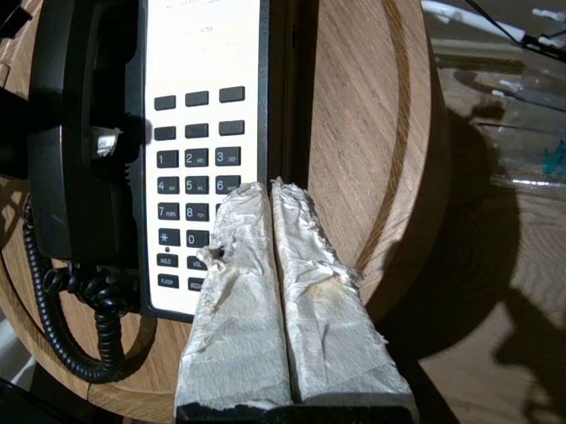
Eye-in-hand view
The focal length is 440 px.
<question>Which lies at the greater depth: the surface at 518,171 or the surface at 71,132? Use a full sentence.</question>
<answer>Of the surface at 518,171 and the surface at 71,132, the one farther from the camera is the surface at 518,171.</answer>
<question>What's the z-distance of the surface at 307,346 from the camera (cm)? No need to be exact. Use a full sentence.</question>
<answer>In this image, the depth of the surface at 307,346 is roughly 8 cm.</answer>
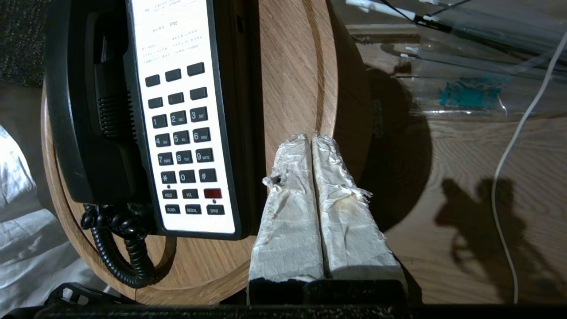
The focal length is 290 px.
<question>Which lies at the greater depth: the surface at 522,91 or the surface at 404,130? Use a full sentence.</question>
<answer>Of the surface at 522,91 and the surface at 404,130, the one farther from the camera is the surface at 404,130.</answer>
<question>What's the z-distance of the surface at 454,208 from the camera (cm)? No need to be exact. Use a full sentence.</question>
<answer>In this image, the depth of the surface at 454,208 is roughly 68 cm.</answer>
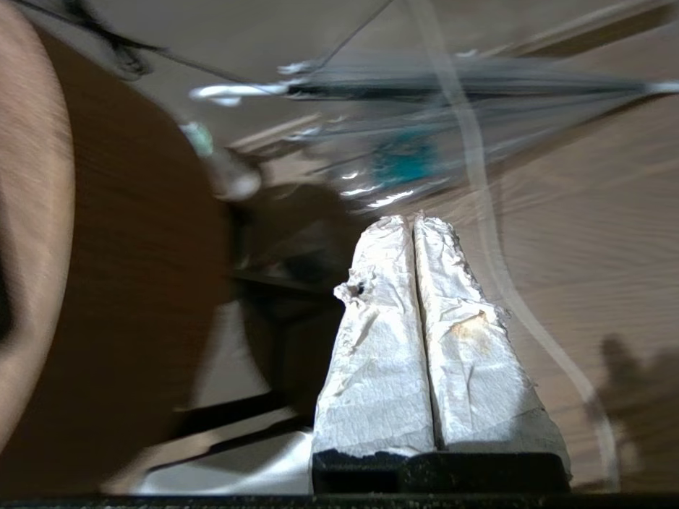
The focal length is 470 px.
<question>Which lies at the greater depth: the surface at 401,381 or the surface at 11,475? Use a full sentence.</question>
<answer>Of the surface at 401,381 and the surface at 11,475, the one farther from the camera is the surface at 11,475.</answer>
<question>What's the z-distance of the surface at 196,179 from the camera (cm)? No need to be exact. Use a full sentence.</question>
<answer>In this image, the depth of the surface at 196,179 is roughly 38 cm.</answer>
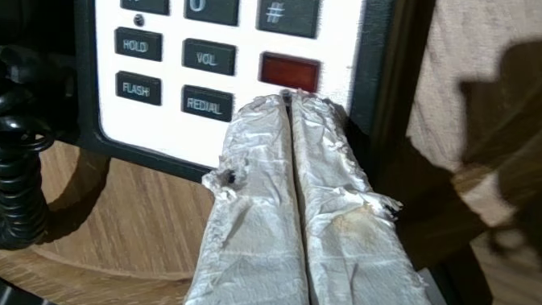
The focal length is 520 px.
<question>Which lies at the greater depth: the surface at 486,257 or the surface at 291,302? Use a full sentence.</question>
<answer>Of the surface at 486,257 and the surface at 291,302, the one farther from the camera is the surface at 486,257.</answer>
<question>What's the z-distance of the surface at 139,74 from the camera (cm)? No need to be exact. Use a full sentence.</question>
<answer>In this image, the depth of the surface at 139,74 is roughly 15 cm.</answer>
